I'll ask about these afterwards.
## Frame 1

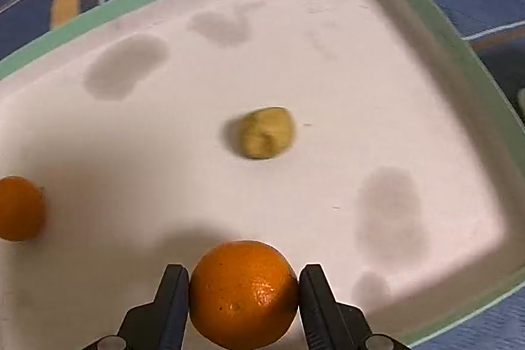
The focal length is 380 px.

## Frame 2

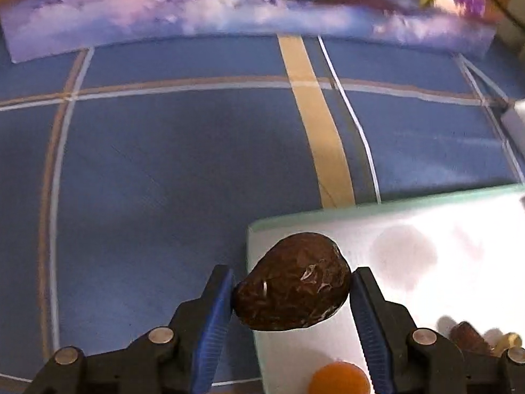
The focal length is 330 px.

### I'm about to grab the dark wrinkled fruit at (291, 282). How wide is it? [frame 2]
Looks like 4.3 cm.

